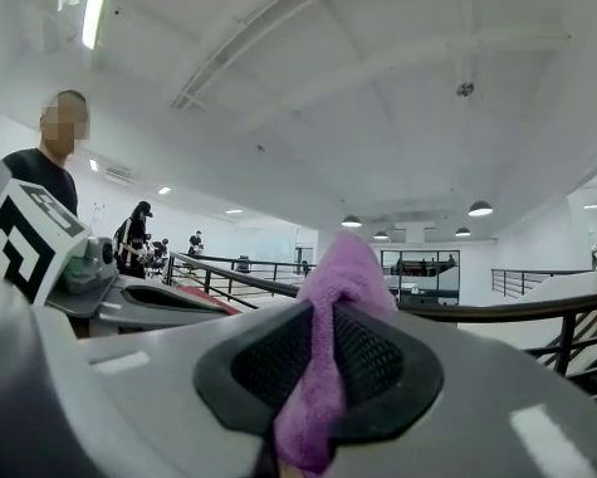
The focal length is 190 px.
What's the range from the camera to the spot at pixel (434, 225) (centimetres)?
Around 537.0 centimetres.
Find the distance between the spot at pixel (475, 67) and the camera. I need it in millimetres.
Its depth is about 1114 millimetres.
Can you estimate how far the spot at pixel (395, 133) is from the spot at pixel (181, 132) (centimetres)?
388.8 centimetres
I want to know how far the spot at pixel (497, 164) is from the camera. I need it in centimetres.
About 261.1 centimetres from the camera.
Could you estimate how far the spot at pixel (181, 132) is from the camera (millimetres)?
About 2734 millimetres.
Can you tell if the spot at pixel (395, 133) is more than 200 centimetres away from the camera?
yes
